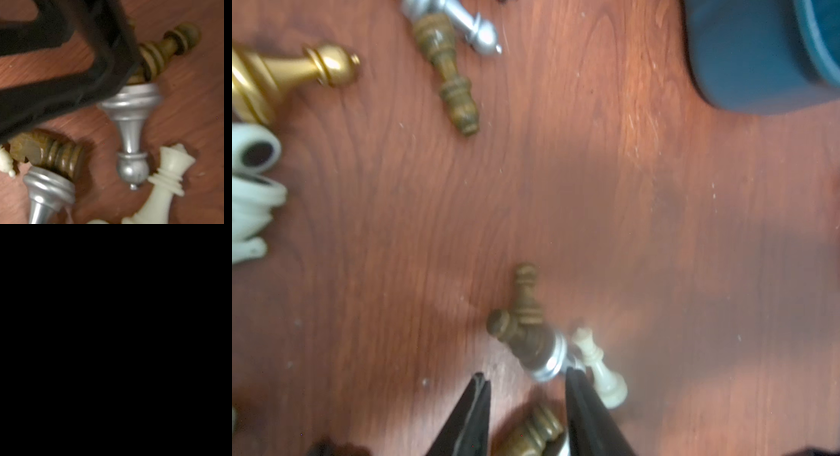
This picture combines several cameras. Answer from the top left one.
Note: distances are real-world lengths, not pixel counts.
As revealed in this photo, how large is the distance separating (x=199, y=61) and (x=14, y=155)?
0.300ft

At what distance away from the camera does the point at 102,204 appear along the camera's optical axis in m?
0.11

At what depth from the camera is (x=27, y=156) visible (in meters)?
0.10

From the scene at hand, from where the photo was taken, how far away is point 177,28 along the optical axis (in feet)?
0.37

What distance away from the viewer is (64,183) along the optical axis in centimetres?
9.9

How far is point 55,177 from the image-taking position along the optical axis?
0.320 feet

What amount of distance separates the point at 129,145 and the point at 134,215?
2.7 centimetres

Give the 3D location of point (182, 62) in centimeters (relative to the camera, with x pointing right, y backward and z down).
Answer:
(2.7, -11.8, -2.0)

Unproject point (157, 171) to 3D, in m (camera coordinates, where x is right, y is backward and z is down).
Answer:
(0.017, -0.113, 0.024)

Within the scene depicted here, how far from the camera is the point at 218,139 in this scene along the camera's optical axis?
0.11m

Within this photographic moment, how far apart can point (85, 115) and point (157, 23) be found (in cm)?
5.0

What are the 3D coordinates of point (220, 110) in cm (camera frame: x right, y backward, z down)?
(3.9, -11.5, 0.0)

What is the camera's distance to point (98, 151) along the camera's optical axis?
11.4cm

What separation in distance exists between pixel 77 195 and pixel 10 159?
0.04 metres

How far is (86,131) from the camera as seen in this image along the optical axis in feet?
0.38

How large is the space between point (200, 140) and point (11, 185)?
8.8cm

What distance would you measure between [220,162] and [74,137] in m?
0.06

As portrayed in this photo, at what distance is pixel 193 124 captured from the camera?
0.12 meters
